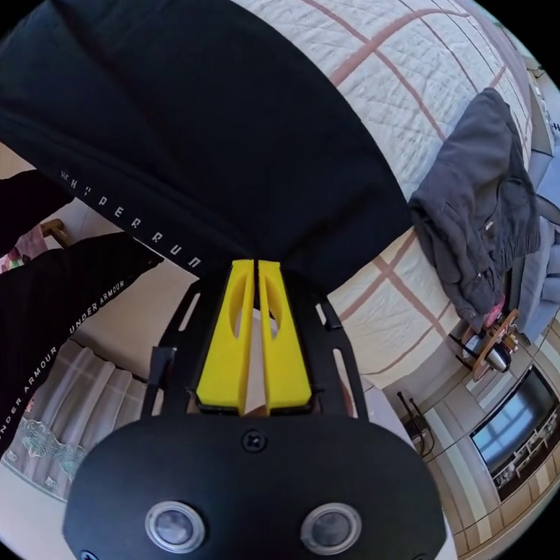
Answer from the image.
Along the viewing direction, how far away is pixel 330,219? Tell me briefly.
In camera coordinates, pixel 330,219 has a depth of 18.4 cm.
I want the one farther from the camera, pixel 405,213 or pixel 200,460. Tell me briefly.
As for pixel 405,213 and pixel 200,460, the farther away is pixel 405,213.
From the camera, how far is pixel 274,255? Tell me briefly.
From where the picture was taken, pixel 274,255 is about 18.7 cm away.
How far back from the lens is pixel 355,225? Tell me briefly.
The camera sees pixel 355,225 at a depth of 19.0 cm.
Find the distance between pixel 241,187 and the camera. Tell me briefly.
Pixel 241,187 is at a depth of 16.2 cm.
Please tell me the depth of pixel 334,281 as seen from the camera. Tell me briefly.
Pixel 334,281 lies at roughly 20.9 cm from the camera.
